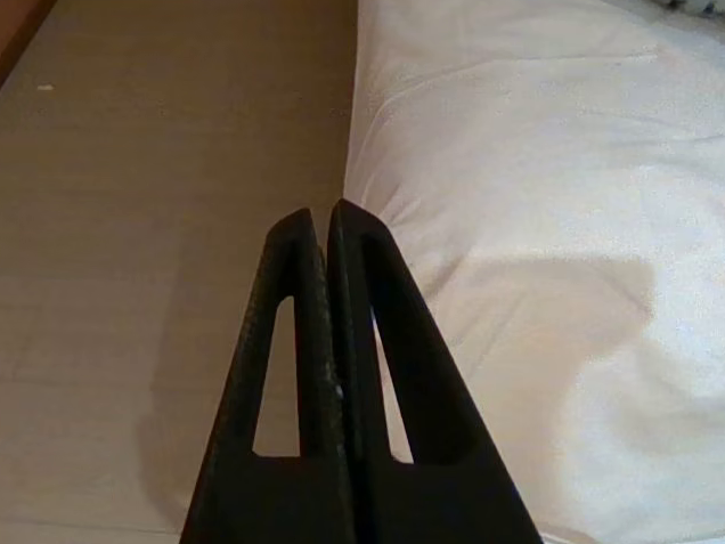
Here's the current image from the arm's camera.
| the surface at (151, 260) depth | 109.0 centimetres. |
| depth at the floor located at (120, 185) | 119.7 centimetres. |
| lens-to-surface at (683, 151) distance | 43.1 centimetres. |
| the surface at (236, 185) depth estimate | 121.5 centimetres. |
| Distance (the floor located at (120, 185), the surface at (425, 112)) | 84.9 centimetres. |
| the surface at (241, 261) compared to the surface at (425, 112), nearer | The surface at (425, 112). |
